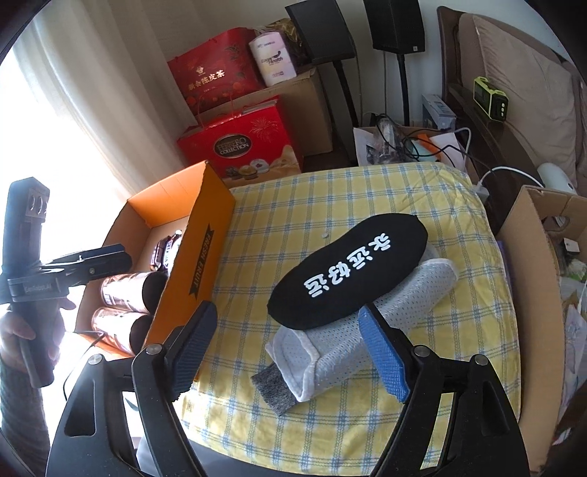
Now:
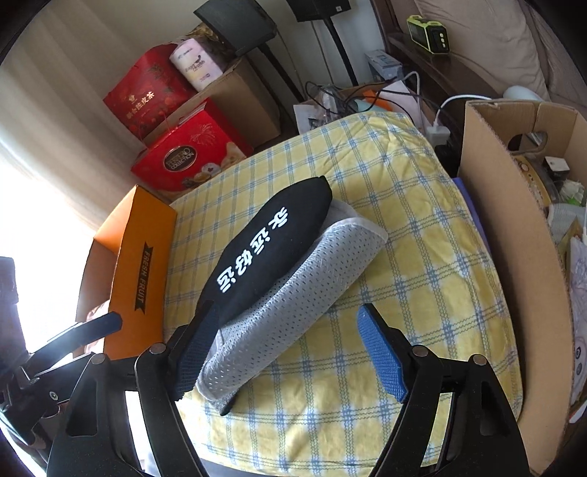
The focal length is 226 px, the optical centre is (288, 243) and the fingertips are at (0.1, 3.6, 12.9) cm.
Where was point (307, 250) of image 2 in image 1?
[407, 276]
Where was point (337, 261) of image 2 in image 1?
[433, 289]
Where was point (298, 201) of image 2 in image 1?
[401, 232]
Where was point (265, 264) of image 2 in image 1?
[365, 279]
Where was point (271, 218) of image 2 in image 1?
[370, 239]
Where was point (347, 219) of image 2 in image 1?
[442, 259]
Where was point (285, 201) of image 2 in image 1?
[386, 228]
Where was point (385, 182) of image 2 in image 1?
[451, 231]
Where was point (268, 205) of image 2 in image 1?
[364, 226]
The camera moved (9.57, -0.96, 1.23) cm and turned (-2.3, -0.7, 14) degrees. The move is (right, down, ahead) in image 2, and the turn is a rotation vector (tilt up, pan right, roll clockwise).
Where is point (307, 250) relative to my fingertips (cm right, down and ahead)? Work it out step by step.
Match in image 1: (407, 276)
Lens distortion: too large to triangulate
Depth by eye ≈ 16.2 cm
Right of the camera = (x − centre x) × depth ÷ focal length = (307 − 288) × 16.2 ÷ 226 = 1.4 cm
Down from the camera = (y − centre y) × depth ÷ focal length = (250 − 243) × 16.2 ÷ 226 = 0.5 cm
From the fingertips = (right, down, depth) − fingertips = (1.4, 0.5, 16.2) − (0.1, 3.6, 12.9) = (1.3, -3.1, 3.3) cm
Between the fingers? no
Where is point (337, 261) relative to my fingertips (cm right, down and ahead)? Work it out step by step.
Match in image 1: (433, 289)
Lens distortion: too large to triangulate
Depth by eye ≈ 14.3 cm
Right of the camera = (x − centre x) × depth ÷ focal length = (337 − 288) × 14.3 ÷ 226 = 3.1 cm
Down from the camera = (y − centre y) × depth ÷ focal length = (261 − 243) × 14.3 ÷ 226 = 1.1 cm
From the fingertips = (right, down, depth) − fingertips = (3.1, 1.1, 14.3) − (0.1, 3.6, 12.9) = (3.0, -2.5, 1.4) cm
Between the fingers? no
